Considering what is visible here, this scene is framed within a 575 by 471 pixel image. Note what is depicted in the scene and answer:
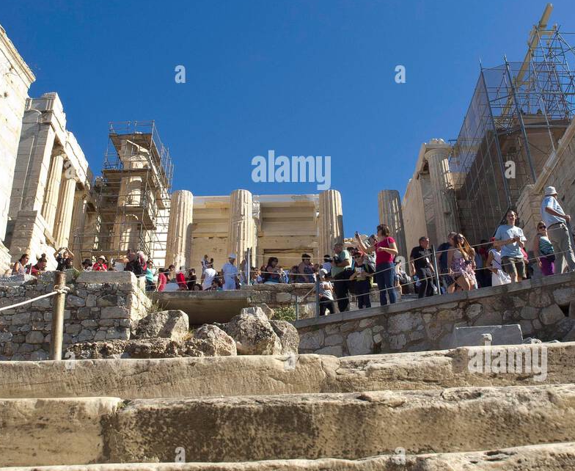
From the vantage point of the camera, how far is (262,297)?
38.9ft

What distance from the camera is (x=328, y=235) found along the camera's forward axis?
24.2 m

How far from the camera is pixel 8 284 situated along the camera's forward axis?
9.99 meters

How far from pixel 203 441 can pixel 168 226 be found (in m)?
22.6

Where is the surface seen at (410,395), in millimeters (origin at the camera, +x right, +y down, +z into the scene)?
(602, 780, 3242)

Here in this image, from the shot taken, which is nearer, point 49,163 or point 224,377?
point 224,377

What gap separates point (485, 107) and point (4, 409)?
64.1 ft

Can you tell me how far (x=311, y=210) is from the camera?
94.7 ft

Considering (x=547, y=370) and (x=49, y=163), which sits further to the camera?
(x=49, y=163)

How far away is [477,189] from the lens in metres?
21.5

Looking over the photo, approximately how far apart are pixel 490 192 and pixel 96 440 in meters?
18.3

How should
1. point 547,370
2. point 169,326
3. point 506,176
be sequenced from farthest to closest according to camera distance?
point 506,176, point 169,326, point 547,370

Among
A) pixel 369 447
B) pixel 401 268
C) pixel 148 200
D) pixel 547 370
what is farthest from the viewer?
pixel 148 200

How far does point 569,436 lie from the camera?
2978mm

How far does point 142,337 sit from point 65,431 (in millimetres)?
4607

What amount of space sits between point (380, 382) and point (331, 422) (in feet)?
2.76

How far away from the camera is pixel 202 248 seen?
28.3 metres

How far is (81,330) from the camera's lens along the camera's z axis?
9.80 metres

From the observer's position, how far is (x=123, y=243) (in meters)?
24.0

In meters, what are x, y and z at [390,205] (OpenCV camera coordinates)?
(3.91, -1.16, 24.80)

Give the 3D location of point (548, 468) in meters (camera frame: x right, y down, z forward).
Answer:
(0.99, 0.88, 2.52)

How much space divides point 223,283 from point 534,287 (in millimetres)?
6247

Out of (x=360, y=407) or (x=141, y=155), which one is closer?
(x=360, y=407)
